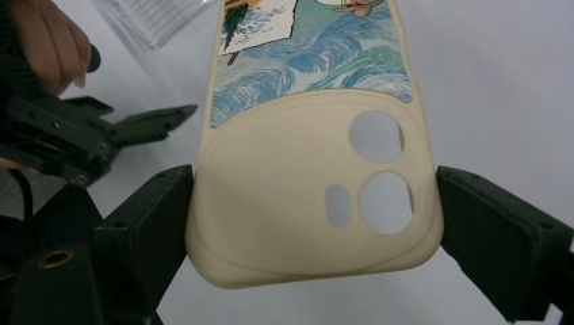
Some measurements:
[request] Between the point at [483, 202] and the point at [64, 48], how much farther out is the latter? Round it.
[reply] Along the depth axis, the point at [64, 48] lies beyond the point at [483, 202] by 5 inches.
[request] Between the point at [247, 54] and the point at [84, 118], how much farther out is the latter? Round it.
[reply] Along the depth axis, the point at [84, 118] lies beyond the point at [247, 54] by 2 inches.
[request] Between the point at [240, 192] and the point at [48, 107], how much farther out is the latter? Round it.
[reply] Along the depth axis, the point at [48, 107] lies beyond the point at [240, 192] by 3 inches.
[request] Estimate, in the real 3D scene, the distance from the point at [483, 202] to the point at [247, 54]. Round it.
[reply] Between the point at [483, 202] and the point at [247, 54], the distance is 3 inches.
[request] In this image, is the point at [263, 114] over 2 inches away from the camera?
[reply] Yes
